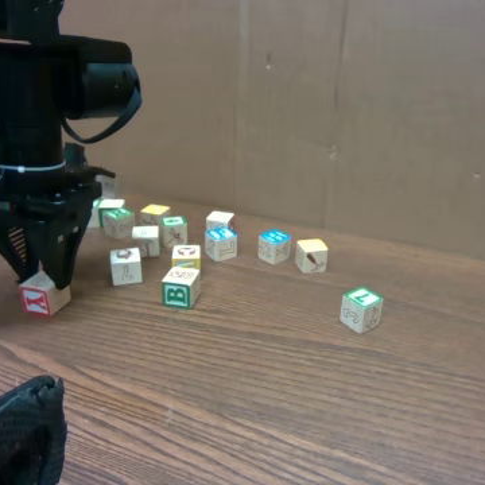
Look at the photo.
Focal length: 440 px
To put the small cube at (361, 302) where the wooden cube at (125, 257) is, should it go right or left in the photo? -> left
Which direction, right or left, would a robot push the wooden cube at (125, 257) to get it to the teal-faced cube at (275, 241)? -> right
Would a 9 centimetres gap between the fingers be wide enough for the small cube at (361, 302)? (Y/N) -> Y
